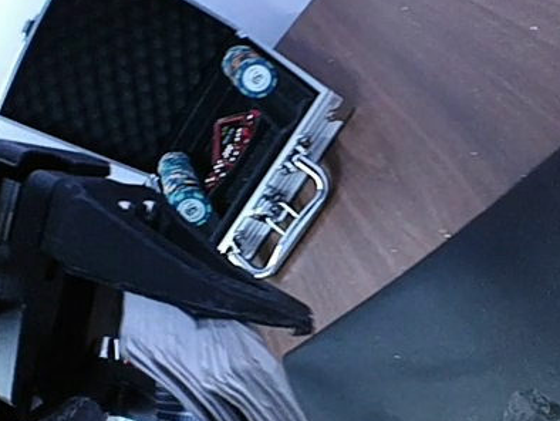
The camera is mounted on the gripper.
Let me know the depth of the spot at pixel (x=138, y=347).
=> 10.0 cm.
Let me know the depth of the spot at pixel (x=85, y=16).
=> 42.9 cm.
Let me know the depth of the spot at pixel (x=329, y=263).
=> 33.6 cm.
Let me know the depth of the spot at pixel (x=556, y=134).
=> 22.7 cm.
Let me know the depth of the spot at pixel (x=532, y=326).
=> 20.4 cm.
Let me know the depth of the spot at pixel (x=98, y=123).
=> 50.3 cm.
